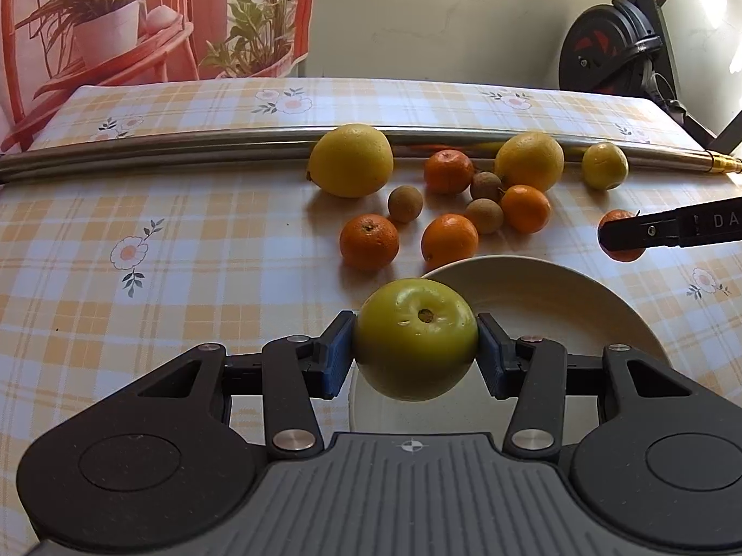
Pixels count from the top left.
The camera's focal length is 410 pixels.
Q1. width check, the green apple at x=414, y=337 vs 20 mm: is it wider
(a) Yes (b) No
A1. a

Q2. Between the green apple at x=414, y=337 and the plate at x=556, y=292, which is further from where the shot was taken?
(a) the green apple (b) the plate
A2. b

